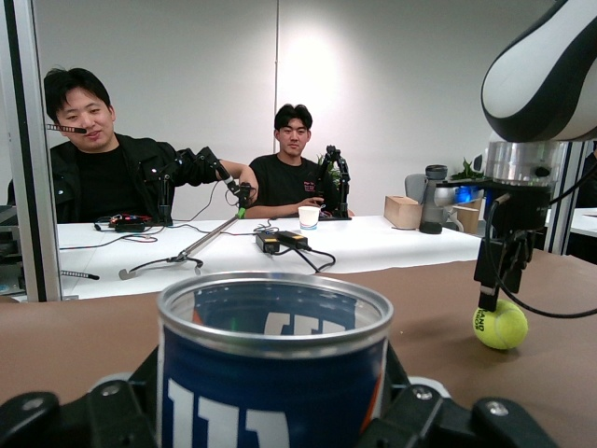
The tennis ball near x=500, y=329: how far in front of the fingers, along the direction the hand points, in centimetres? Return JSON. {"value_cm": 30.2}
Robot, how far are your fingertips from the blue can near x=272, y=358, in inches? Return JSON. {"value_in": 3.0}
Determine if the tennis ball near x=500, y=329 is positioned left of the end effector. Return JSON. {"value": false}
